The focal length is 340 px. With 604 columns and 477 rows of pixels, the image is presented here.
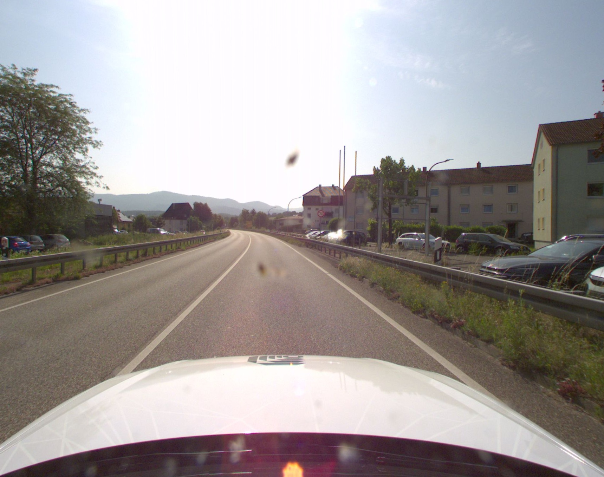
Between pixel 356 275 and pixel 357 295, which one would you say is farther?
pixel 356 275

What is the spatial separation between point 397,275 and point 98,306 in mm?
6657

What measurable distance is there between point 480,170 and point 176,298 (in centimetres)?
5630

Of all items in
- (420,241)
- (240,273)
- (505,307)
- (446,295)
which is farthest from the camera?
(420,241)

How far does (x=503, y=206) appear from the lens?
164 ft

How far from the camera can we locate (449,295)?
224 inches

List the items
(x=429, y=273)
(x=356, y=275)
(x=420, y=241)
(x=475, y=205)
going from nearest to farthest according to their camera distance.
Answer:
(x=429, y=273)
(x=356, y=275)
(x=420, y=241)
(x=475, y=205)

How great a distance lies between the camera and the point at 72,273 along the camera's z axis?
10669 mm

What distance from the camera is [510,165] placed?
5342cm

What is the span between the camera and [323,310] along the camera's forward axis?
6427 millimetres

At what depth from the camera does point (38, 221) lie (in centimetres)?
3088

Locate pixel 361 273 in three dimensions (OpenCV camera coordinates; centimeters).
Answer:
(163, 99, 1007)

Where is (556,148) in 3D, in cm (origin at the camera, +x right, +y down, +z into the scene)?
(2014, -720, 2912)

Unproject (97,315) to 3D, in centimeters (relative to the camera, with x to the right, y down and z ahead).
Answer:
(-373, 138, 590)

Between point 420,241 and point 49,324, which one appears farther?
point 420,241

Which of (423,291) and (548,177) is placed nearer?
(423,291)

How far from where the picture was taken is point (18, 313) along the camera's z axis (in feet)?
19.8

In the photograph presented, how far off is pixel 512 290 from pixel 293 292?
4.45 m

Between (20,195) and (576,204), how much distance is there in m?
45.2

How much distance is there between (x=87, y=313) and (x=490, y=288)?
22.3ft

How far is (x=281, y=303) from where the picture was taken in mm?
6905

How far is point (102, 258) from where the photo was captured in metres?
13.1

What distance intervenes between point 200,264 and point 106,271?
371cm
